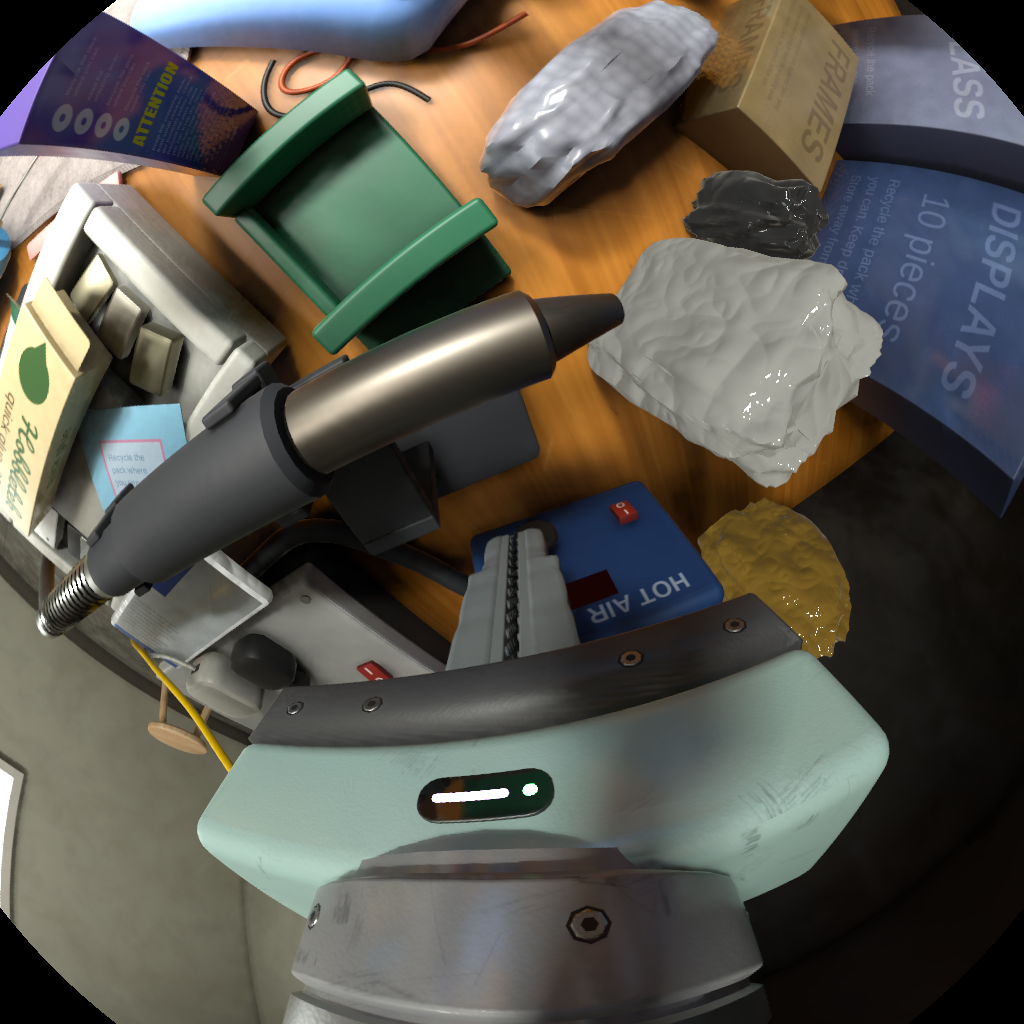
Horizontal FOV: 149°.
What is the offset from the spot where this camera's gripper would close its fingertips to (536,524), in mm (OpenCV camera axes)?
(9, -14, 20)

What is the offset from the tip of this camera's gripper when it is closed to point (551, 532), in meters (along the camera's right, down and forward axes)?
(0.016, -0.010, 0.013)

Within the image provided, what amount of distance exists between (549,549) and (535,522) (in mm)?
20

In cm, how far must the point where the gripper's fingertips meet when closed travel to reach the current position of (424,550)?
7.8

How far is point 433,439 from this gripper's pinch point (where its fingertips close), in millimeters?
70

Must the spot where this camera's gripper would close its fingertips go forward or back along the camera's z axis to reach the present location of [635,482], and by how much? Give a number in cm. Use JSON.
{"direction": "forward", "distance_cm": 4.7}

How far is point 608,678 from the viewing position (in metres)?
0.060

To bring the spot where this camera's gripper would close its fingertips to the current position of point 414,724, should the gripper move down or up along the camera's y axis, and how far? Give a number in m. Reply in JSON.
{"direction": "down", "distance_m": 0.017}

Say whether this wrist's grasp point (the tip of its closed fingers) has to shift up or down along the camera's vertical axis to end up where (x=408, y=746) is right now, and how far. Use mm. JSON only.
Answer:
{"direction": "down", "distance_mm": 18}

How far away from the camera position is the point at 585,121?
7.9 cm

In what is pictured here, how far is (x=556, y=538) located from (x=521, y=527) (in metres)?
0.021

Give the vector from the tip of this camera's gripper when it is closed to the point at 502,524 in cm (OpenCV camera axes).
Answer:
(-0.9, -1.3, 5.3)

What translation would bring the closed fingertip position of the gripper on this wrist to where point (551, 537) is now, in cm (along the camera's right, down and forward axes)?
(1.6, -0.8, 1.0)

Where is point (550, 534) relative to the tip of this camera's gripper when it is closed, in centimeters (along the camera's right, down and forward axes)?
(1.6, -0.9, 1.2)

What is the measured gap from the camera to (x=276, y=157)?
7.6 centimetres

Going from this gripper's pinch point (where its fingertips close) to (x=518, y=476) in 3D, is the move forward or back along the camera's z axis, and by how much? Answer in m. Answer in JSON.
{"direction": "forward", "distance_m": 0.034}

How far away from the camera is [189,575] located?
14.2 cm

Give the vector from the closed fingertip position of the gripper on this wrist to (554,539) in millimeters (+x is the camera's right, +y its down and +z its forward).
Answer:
(18, -7, 10)

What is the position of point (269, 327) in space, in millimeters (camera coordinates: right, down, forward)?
(-105, -80, 133)
